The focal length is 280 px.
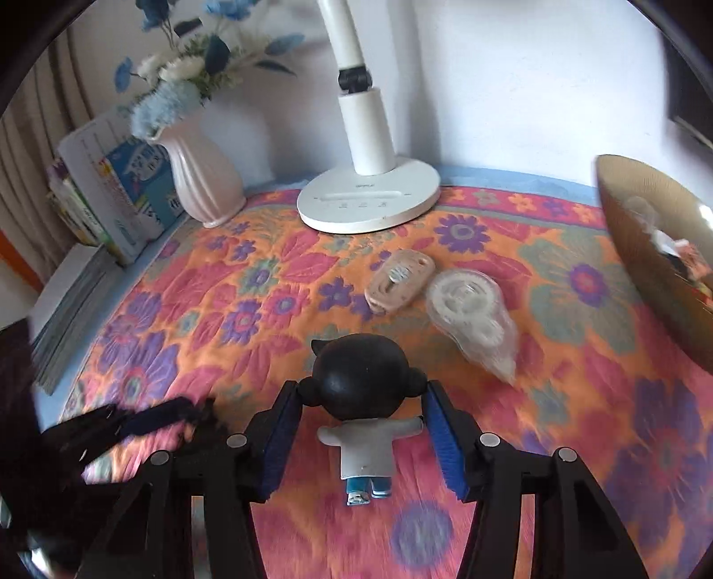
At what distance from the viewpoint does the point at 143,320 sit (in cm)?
23.8

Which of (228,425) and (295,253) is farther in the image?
(295,253)

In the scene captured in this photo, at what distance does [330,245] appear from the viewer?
0.809 feet

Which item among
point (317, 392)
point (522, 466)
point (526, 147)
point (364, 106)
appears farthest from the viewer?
point (526, 147)

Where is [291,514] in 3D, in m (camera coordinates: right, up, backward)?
(-0.034, -0.112, -0.102)

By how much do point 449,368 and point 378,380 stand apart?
61mm

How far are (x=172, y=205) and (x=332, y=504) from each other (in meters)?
0.580

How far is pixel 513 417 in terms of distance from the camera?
0.377 feet

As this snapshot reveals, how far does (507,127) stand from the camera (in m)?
0.273

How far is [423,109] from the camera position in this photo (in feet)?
0.974

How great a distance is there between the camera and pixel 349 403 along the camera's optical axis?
0.102 meters

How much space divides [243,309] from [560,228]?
0.293 m

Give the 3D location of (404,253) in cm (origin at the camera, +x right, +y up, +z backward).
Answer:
(3.5, 2.7, -20.2)

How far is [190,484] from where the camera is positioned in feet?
0.184

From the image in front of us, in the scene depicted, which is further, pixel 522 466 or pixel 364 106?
pixel 364 106

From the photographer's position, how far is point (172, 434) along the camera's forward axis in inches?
5.66

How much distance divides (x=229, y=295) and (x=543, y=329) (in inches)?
9.82

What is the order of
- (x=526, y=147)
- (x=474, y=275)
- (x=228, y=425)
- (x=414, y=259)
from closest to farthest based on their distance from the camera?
(x=228, y=425), (x=474, y=275), (x=414, y=259), (x=526, y=147)

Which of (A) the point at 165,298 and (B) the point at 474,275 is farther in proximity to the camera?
(A) the point at 165,298

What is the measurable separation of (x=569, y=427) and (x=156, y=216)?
2.085ft

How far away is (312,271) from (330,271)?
1.6 cm

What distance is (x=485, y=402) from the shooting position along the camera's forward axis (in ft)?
0.410

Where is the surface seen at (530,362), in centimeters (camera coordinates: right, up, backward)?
(10.1, -4.0, -13.3)
